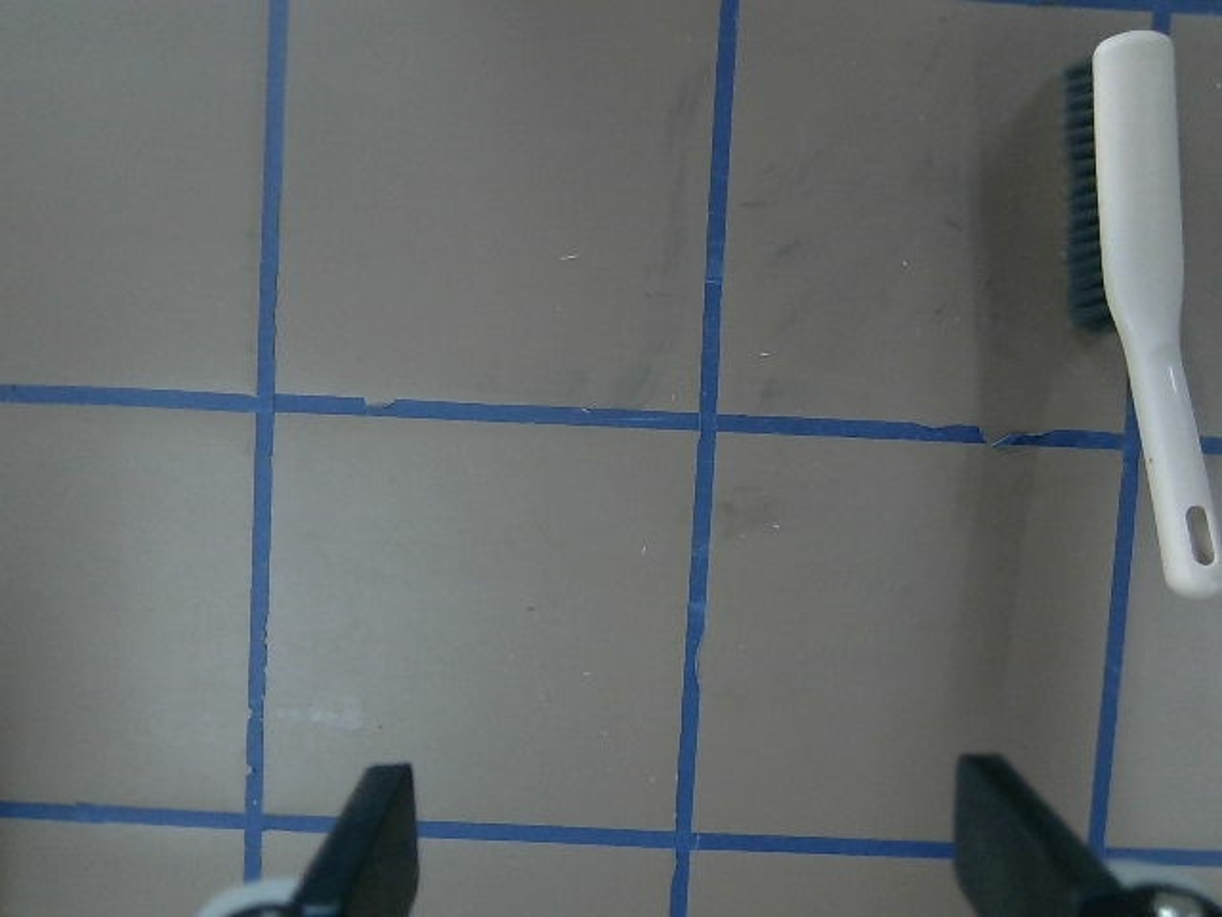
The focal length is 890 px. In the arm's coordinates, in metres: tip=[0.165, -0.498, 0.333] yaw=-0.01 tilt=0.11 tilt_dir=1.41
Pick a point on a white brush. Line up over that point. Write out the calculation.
White brush: pixel (1150, 289)
Going straight down, the gripper lands at: (633, 567)
Offset right in the picture ≈ 0.257 m
Offset up in the picture ≈ 0.137 m
Picture right, in the arm's axes = (cos(yaw), sin(yaw)) = (cos(-0.01), sin(-0.01)) = (1.000, -0.010)
Picture up, in the arm's axes = (-sin(yaw), cos(yaw)) = (0.010, 1.000)
Move = offset right × picture right + offset up × picture up = 0.257 × (1.000, -0.010) + 0.137 × (0.010, 1.000) = (0.258, 0.134) m
Goal = tip + move = (0.165, -0.498) + (0.258, 0.134) = (0.423, -0.364) m
Distance to move = √(0.258² + 0.134²) = 0.291 m
Lined up before moving (within 0.02 m)? 0.291 ≥ 0.02, so no
